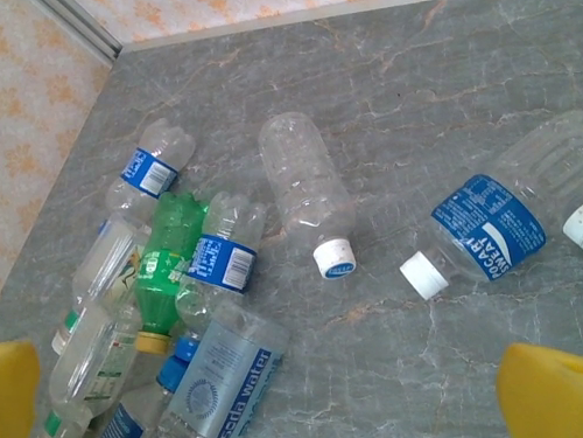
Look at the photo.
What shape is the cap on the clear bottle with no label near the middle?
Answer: It is a short, round cylinder.
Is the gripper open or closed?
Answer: The gripper is open, with its yellow fingertips far apart.
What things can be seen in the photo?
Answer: Plastic bottles, a grey marbled surface, a patterned wall and yellow gripper fingertips
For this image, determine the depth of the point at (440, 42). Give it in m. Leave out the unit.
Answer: 0.455
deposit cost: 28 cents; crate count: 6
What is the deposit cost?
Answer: 28 cents
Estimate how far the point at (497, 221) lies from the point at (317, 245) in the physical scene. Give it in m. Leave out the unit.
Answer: 0.136
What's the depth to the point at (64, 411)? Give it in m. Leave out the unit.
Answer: 0.438
